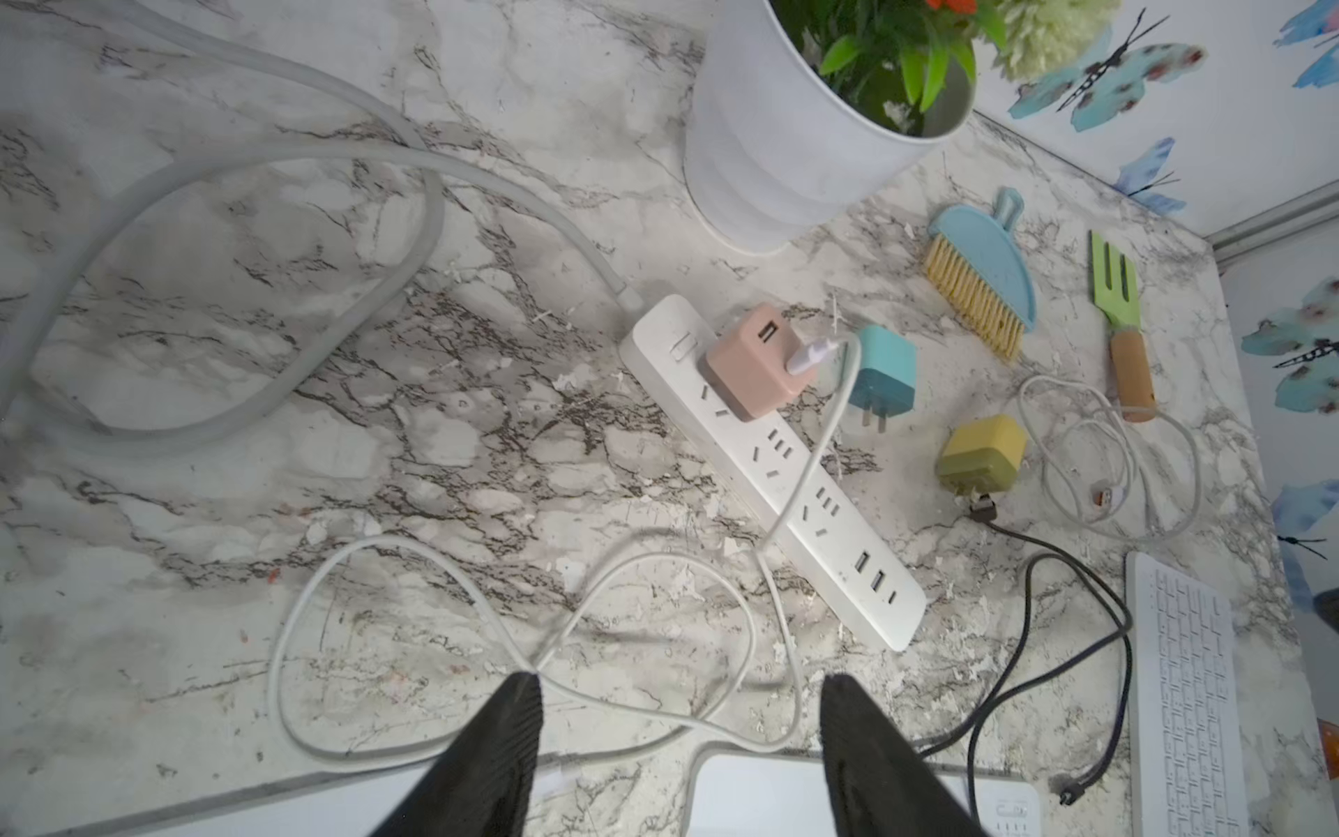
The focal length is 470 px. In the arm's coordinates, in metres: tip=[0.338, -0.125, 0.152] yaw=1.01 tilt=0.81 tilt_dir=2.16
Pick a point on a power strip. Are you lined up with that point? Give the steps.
Power strip: pixel (775, 471)
Spot straight below the gripper: (556, 614)
Gap right in the picture: about 0.106 m
Gap up in the picture: about 0.066 m
Picture right, in the arm's axes = (cos(yaw), sin(yaw)) = (cos(1.01), sin(1.01)) = (0.532, 0.847)
Picture up, in the arm's axes = (-sin(yaw), cos(yaw)) = (-0.847, 0.532)
Move = gap right * picture right + gap up * picture up = 0.106 * (0.532, 0.847) + 0.066 * (-0.847, 0.532) = (0.000, 0.125) m
New position = tip + move = (0.338, -0.125) + (0.000, 0.125) = (0.338, 0.000) m
Length of the move = sqrt(0.000^2 + 0.125^2) = 0.125 m
Lined up (within 0.02 m)? 0.125 >= 0.02, so no
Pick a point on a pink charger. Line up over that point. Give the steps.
Pink charger: pixel (757, 362)
Spot straight below the gripper: (556, 614)
Gap right in the picture: about 0.068 m
Gap up in the picture: about 0.102 m
Picture right, in the arm's axes = (cos(yaw), sin(yaw)) = (cos(1.01), sin(1.01)) = (0.532, 0.847)
Picture up, in the arm's axes = (-sin(yaw), cos(yaw)) = (-0.847, 0.532)
Move = gap right * picture right + gap up * picture up = 0.068 * (0.532, 0.847) + 0.102 * (-0.847, 0.532) = (-0.050, 0.112) m
New position = tip + move = (0.338, -0.125) + (-0.050, 0.112) = (0.288, -0.013) m
Length of the move = sqrt((-0.050)^2 + 0.112^2) = 0.123 m
Already lined up (within 0.02 m)? 0.123 >= 0.02, so no
